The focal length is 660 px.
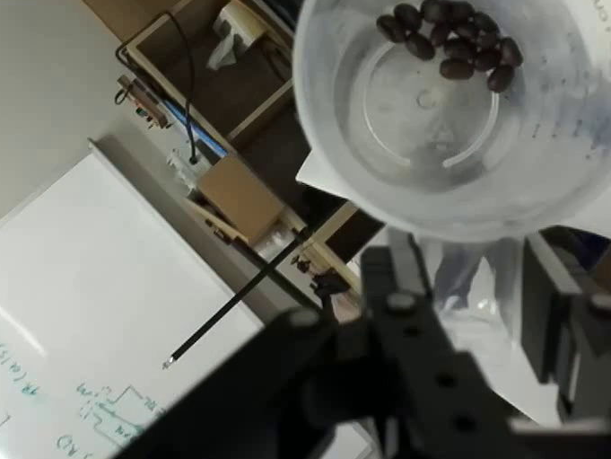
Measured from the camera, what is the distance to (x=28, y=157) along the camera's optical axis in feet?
7.842

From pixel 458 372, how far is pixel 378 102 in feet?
0.319

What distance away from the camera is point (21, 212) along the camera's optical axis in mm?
2378

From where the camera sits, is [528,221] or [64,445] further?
[64,445]

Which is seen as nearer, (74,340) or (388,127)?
(388,127)

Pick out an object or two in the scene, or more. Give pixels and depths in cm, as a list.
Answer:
- jar [432, 132]: 18.0 cm

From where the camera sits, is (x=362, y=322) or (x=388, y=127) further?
(x=388, y=127)

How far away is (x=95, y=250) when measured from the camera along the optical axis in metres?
2.409

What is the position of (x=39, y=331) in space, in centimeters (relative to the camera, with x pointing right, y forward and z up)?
(-93.0, 237.7, -35.6)

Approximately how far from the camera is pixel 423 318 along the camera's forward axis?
12.2cm

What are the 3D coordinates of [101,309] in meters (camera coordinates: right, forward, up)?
(-0.724, 2.405, -0.283)

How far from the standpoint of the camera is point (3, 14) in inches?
93.13

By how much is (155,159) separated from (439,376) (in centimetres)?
244.9

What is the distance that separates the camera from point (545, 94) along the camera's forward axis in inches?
6.52

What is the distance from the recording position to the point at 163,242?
8.005 feet

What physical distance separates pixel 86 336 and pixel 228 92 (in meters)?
1.024

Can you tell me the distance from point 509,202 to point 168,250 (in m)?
2.348

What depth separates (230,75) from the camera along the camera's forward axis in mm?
2047
